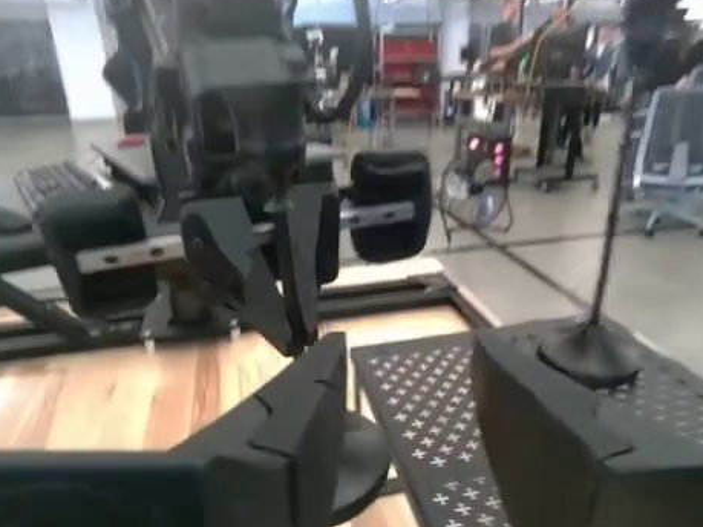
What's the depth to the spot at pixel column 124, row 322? Its depth is about 65.8 cm.
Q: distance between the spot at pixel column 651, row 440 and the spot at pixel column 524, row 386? I'd say 1.9 cm.
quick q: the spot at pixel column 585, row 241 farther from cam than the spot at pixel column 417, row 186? Yes
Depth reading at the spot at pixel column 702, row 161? Looks like 331.0 cm.
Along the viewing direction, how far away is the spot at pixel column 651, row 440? Maybe 6.0 cm.
